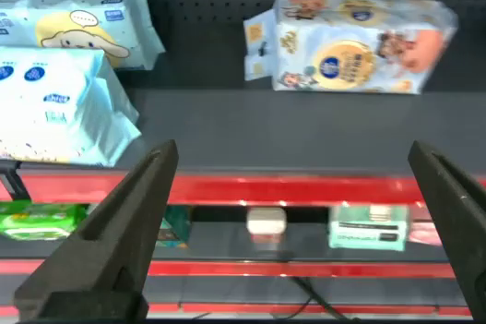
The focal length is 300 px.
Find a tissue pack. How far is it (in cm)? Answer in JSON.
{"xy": [331, 43], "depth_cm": 36.1}
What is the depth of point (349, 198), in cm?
37.6
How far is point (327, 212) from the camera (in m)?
0.789
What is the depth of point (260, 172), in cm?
35.4
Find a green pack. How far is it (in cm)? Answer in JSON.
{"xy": [26, 221], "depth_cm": 67.9}
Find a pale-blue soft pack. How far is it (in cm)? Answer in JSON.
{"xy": [58, 114], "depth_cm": 29.4}
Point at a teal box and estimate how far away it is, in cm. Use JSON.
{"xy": [368, 227], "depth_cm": 70.8}
